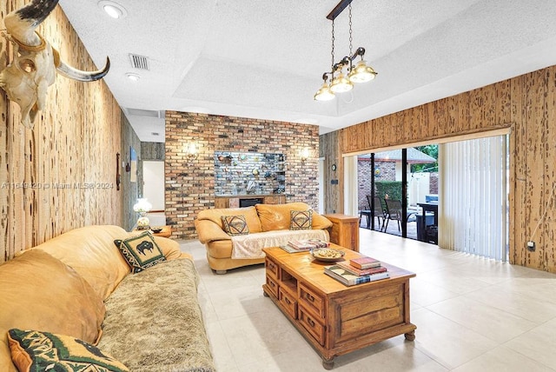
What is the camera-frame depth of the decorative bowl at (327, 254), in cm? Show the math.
Edges: (311, 254), (344, 254)
Real size across the line of sight ≈ 31.2 cm
Apparent size = 344 − 311 = 33 px
Focal length ≈ 250 px
Distance = focal length × real size ÷ apparent size = 250 × 31.2 ÷ 33 = 236.4 cm
